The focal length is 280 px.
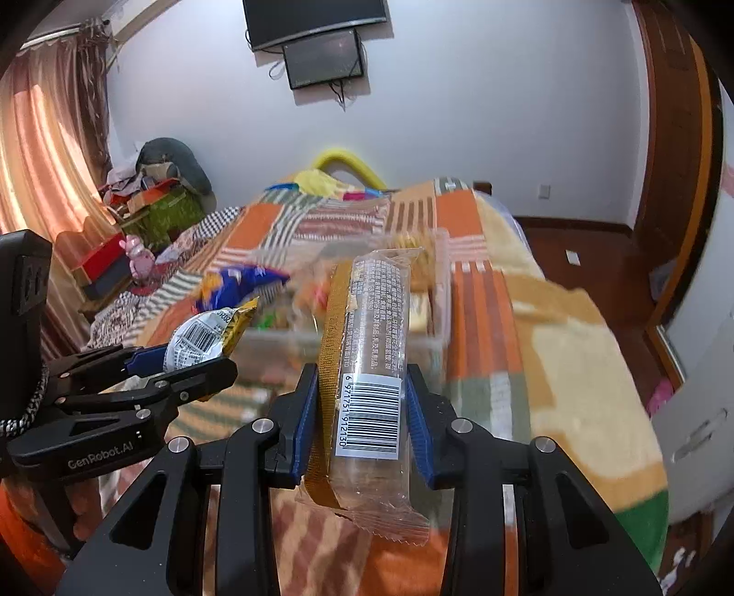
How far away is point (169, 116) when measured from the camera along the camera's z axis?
1246 mm

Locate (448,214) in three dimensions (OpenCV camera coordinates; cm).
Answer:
(20.0, -20.1, 58.5)

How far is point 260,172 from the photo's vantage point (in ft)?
5.015

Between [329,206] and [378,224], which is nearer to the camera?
[378,224]

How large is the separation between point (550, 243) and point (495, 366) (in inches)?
63.19

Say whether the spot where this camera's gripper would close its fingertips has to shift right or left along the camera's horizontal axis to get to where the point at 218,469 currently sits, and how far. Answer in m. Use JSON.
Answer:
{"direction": "left", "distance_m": 0.040}

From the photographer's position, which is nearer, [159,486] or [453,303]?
[159,486]

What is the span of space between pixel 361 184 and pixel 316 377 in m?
1.594

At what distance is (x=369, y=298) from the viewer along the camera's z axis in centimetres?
12.5

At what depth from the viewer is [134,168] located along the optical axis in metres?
1.239

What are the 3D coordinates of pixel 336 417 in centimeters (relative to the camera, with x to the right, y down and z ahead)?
(-0.8, 4.0, 9.7)

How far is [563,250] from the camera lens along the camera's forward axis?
1303 mm

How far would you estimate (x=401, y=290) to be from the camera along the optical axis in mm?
131

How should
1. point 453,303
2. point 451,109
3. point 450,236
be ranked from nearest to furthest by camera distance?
point 453,303
point 450,236
point 451,109

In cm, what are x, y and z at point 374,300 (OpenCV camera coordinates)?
(0.7, -0.2, 12.4)

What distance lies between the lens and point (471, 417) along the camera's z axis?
18.9 cm

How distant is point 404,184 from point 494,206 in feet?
3.421

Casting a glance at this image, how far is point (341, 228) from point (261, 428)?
1.929ft

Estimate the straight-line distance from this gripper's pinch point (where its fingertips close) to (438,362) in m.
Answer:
0.084

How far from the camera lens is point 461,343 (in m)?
0.245

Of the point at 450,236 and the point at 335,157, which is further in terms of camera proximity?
the point at 335,157

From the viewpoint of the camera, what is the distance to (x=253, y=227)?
71.6cm

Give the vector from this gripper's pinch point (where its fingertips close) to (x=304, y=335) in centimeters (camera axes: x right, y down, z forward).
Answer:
(-4.1, -1.4, 7.5)

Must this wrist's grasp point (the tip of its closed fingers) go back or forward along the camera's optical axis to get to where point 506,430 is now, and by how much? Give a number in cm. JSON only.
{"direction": "forward", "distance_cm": 4.0}

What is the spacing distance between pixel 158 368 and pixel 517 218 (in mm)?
1870

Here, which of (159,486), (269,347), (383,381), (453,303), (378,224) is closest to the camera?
(159,486)

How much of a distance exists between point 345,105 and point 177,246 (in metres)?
1.113
